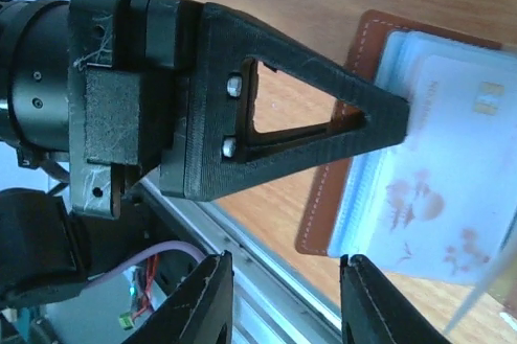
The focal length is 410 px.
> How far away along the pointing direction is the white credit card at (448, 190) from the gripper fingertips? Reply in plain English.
In the gripper's forward direction, the gap from the tips to the white credit card at (448, 190) measures 6 cm.
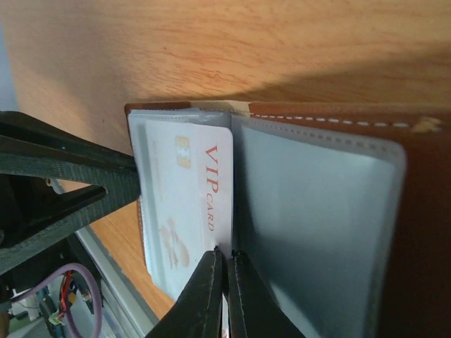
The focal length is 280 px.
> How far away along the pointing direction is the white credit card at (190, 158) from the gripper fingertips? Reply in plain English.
In the gripper's forward direction, the gap from the tips to the white credit card at (190, 158) measures 2 cm.
